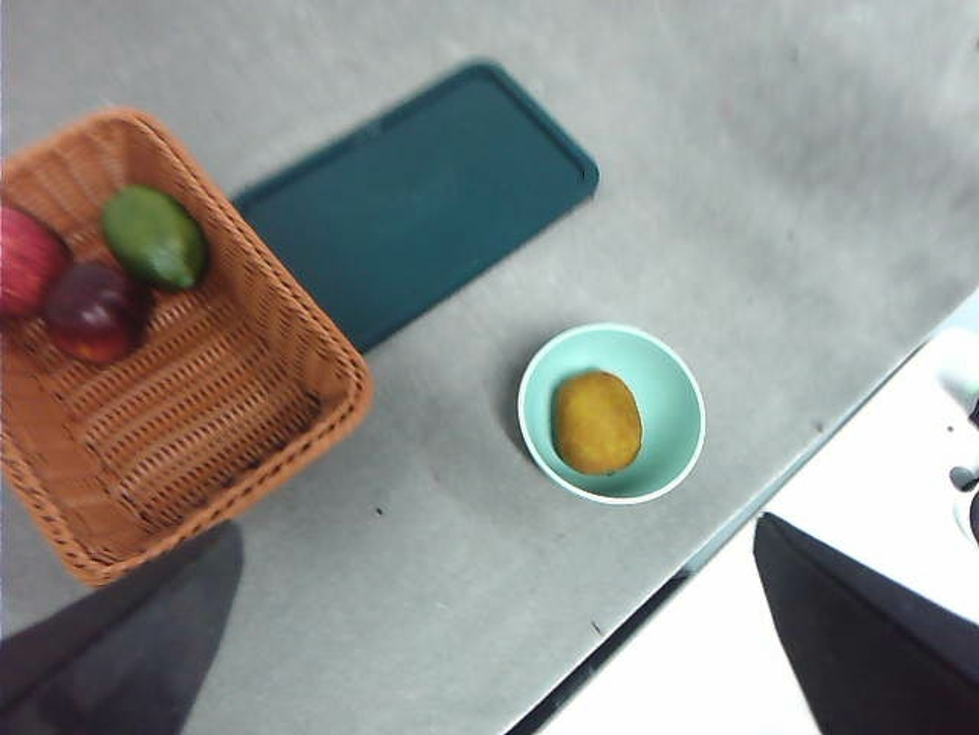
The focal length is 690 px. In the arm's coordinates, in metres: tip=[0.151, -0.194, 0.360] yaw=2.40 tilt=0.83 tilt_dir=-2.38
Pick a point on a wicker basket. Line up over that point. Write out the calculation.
Wicker basket: at (133, 452)
Where the gripper would land: (467, 667)
Gap right in the image ≈ -0.218 m
Gap up in the image ≈ 0.128 m
Image right, in the arm's axes = (cos(yaw), sin(yaw)) = (cos(2.40), sin(2.40)) = (-0.737, 0.675)
Image up, in the arm's axes = (-sin(yaw), cos(yaw)) = (-0.675, -0.737)
Move = gap right × image right + gap up × image up = -0.218 × (-0.737, 0.675) + 0.128 × (-0.675, -0.737) = (0.074, -0.241) m
Target = tip + move = (0.151, -0.194) + (0.074, -0.241) = (0.225, -0.435) m
Distance to move = √(0.074² + (-0.241)²) = 0.252 m
Lined up already (within 0.02 m)? 0.252 ≥ 0.02, so no
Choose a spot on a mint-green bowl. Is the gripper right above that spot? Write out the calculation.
Mint-green bowl: at (661, 382)
Where the gripper would land: (467, 667)
Gap right in the image ≈ 0.129 m
Gap up in the image ≈ 0.175 m
Image right, in the arm's axes = (cos(yaw), sin(yaw)) = (cos(2.40), sin(2.40)) = (-0.737, 0.675)
Image up, in the arm's axes = (-sin(yaw), cos(yaw)) = (-0.675, -0.737)
Move = gap right × image right + gap up × image up = 0.129 × (-0.737, 0.675) + 0.175 × (-0.675, -0.737) = (-0.213, -0.042) m
Target = tip + move = (0.151, -0.194) + (-0.213, -0.042) = (-0.062, -0.236) m
Distance to move = √((-0.213)² + (-0.042)²) = 0.217 m
Lined up (within 0.02 m)? 0.217 ≥ 0.02, so no
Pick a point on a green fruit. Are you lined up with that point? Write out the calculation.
Green fruit: at (155, 238)
Where the gripper would land: (467, 667)
Gap right in the image ≈ -0.207 m
Gap up in the image ≈ 0.253 m
Image right, in the arm's axes = (cos(yaw), sin(yaw)) = (cos(2.40), sin(2.40)) = (-0.737, 0.675)
Image up, in the arm's axes = (-sin(yaw), cos(yaw)) = (-0.675, -0.737)
Move = gap right × image right + gap up × image up = -0.207 × (-0.737, 0.675) + 0.253 × (-0.675, -0.737) = (-0.018, -0.326) m
Target = tip + move = (0.151, -0.194) + (-0.018, -0.326) = (0.133, -0.520) m
Distance to move = √((-0.018)² + (-0.326)²) = 0.326 m
Lined up (within 0.02 m)? 0.326 ≥ 0.02, so no
